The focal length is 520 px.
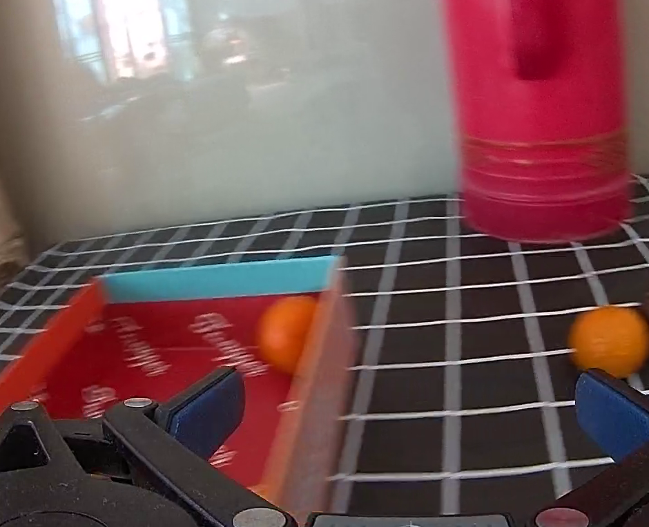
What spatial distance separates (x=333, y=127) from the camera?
1.615 feet

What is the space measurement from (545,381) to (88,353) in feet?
0.848

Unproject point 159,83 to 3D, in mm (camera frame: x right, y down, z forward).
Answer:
(-182, -188, 510)

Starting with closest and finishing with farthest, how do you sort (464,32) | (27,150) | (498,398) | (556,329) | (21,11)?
(498,398)
(556,329)
(464,32)
(21,11)
(27,150)

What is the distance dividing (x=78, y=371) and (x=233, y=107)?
0.321 metres

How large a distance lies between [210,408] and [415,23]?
41.8 cm

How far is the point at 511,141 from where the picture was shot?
33.2 centimetres

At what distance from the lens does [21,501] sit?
6.2 centimetres

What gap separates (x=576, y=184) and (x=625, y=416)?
27.1 centimetres

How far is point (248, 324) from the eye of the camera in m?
0.300

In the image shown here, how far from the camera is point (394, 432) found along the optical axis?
0.228m

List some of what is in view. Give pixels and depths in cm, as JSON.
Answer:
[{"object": "red cardboard tray", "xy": [314, 392], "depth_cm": 19.6}, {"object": "small round orange fruit", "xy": [611, 342], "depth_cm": 20.3}]

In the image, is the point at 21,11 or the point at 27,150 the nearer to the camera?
the point at 21,11

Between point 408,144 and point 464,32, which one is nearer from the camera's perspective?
point 464,32

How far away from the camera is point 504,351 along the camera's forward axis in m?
0.258

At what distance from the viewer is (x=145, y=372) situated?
11.93 inches

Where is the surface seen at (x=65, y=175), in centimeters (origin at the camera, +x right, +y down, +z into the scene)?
(-32.9, -10.5, 58.4)

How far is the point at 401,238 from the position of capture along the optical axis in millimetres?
403
